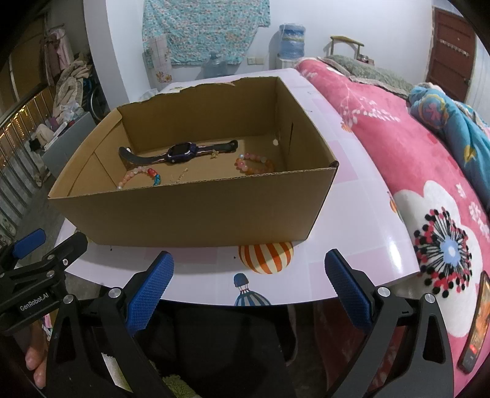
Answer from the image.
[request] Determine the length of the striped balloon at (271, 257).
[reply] 55 mm.
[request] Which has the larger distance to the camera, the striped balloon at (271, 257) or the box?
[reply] The striped balloon.
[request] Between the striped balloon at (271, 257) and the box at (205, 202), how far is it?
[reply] 103 mm.
